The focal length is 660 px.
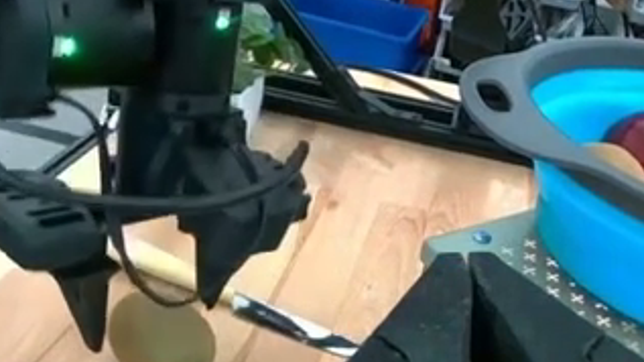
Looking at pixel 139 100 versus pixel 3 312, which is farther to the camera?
pixel 3 312

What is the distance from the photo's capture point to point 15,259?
1.063 ft

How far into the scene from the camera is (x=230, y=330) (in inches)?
18.33

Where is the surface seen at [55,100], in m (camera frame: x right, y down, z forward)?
(-0.112, -0.034, 0.293)

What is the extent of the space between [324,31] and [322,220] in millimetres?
1721

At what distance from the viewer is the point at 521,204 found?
63.3 cm

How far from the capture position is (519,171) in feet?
2.258

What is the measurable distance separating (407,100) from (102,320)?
1.548 ft

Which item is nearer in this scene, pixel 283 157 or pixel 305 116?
pixel 283 157

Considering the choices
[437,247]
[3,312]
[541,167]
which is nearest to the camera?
[541,167]

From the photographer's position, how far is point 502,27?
1.990 ft

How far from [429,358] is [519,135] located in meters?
0.186

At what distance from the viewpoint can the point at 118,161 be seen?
365 millimetres

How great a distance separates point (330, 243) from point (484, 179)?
0.665 ft

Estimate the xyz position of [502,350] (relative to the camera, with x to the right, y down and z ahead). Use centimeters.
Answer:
(2.2, 2.1, 7.9)

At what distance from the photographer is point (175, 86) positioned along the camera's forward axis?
1.077 feet

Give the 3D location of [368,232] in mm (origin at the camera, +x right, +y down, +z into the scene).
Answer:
(42, 45, 573)

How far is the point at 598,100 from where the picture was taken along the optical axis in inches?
13.73

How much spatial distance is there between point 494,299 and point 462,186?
1.906 feet

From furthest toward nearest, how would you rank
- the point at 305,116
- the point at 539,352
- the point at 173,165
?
the point at 305,116
the point at 173,165
the point at 539,352

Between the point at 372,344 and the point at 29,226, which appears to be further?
the point at 29,226

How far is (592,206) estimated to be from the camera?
0.790ft

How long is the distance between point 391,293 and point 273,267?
0.094m
